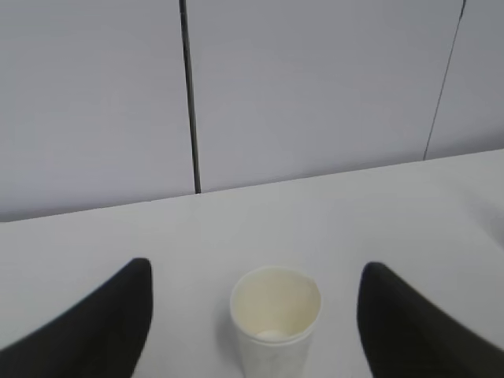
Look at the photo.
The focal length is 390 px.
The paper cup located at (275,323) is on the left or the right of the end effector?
Right
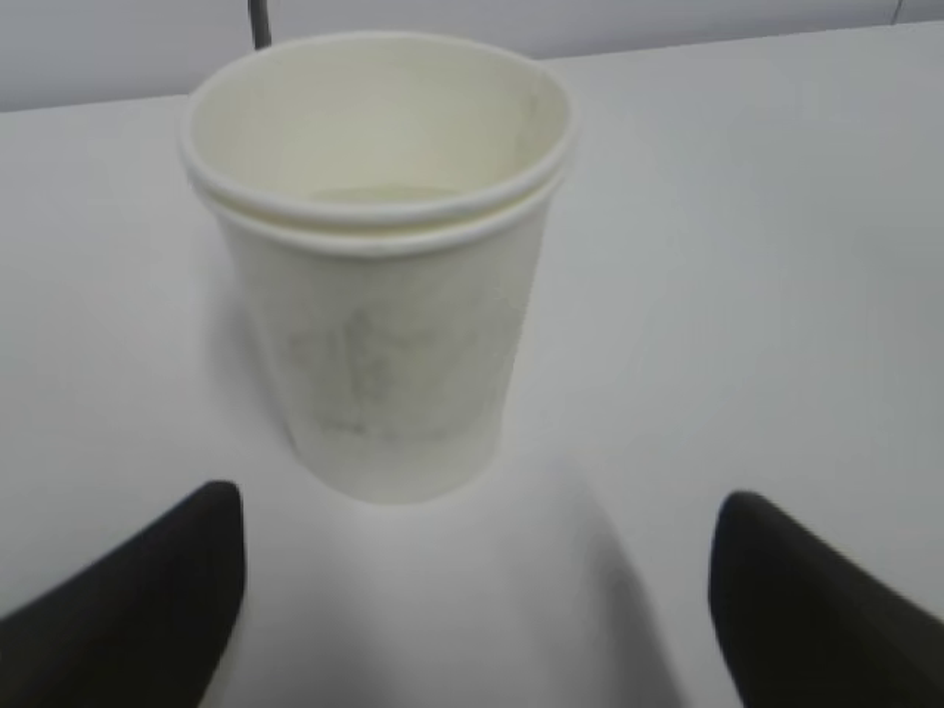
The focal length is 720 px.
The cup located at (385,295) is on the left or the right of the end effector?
Left
